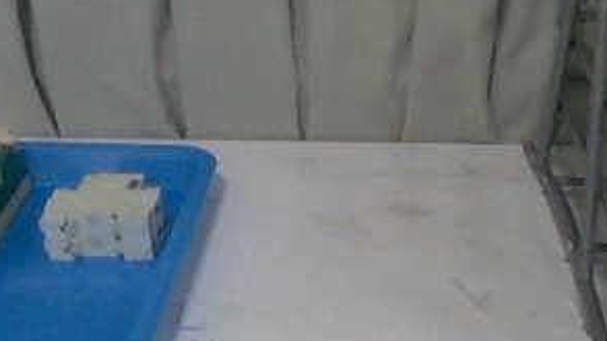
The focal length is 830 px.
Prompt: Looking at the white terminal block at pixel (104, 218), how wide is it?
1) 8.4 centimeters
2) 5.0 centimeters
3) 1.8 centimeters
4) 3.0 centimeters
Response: 1

